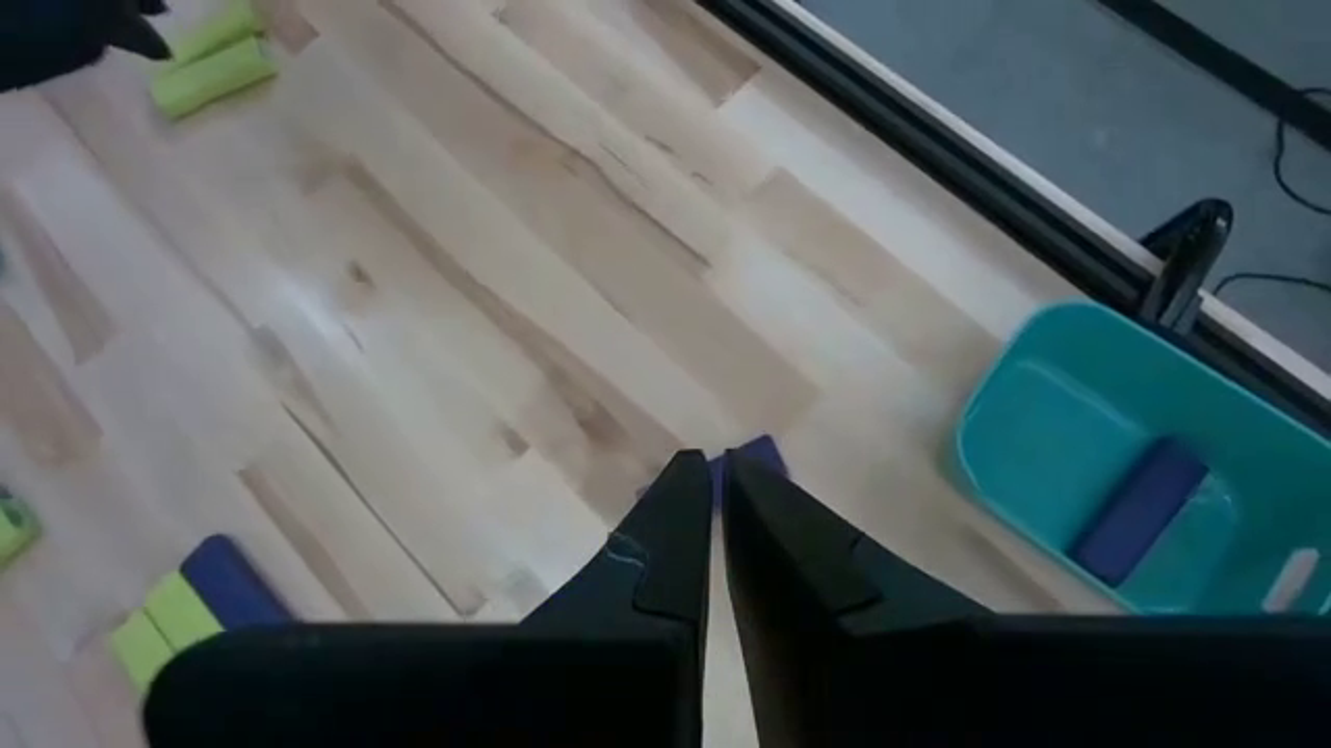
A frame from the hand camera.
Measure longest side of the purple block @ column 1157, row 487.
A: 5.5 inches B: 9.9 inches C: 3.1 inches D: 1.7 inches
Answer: C
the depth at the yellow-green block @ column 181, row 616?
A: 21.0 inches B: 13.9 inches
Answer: B
